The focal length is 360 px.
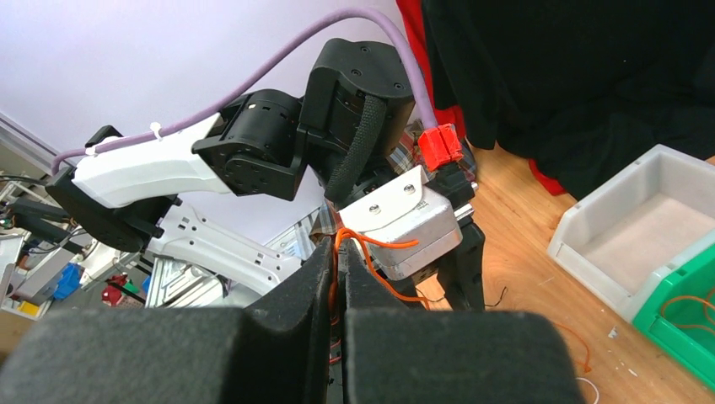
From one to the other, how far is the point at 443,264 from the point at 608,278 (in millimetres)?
282

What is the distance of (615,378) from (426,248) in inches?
14.12

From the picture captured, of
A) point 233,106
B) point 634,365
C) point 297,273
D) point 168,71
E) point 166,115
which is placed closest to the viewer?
point 297,273

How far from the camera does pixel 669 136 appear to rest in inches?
19.70

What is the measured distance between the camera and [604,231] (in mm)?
480

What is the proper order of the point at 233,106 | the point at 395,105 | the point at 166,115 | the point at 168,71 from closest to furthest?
the point at 395,105
the point at 233,106
the point at 168,71
the point at 166,115

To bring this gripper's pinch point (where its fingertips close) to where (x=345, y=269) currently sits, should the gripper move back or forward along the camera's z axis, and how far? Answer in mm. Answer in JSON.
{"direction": "back", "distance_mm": 44}

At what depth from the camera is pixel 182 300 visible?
35.40 inches

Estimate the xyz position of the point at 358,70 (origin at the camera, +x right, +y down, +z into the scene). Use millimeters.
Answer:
(3, -78, 218)

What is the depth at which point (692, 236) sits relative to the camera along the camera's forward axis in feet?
1.40

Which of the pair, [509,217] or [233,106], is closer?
[233,106]

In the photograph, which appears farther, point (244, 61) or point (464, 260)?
point (244, 61)

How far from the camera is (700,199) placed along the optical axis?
1.392 ft

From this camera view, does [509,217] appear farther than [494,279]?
Yes

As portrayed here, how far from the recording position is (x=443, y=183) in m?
0.18

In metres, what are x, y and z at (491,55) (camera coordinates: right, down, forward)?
(0.178, -0.188, 0.468)

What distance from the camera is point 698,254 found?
0.35 m

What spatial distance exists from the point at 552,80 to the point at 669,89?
0.581 feet

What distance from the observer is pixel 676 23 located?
48.7cm

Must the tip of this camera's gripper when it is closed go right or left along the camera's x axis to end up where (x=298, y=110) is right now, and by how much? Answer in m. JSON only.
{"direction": "left", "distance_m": 0.039}

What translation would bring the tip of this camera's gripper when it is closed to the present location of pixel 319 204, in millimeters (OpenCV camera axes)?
(-74, -10, 702)

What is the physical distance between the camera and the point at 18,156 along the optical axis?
590 mm

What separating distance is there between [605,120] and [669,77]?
10.8cm

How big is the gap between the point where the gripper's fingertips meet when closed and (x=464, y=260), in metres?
0.11

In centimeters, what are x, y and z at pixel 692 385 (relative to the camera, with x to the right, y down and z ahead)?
(33.1, 18.1, 35.2)

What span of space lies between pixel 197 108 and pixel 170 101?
0.04 metres

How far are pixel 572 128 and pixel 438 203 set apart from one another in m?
0.53
